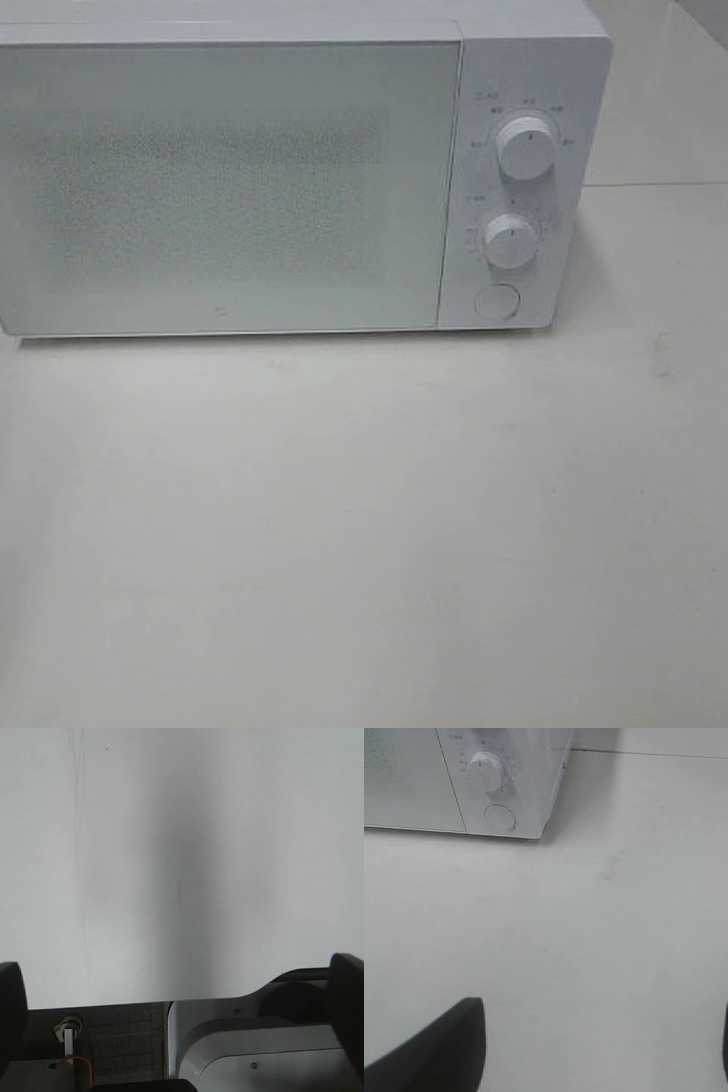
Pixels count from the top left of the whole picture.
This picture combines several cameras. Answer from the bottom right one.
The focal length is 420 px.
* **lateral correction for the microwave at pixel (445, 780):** left: 6.6 inches
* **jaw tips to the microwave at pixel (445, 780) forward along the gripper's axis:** 15.6 inches
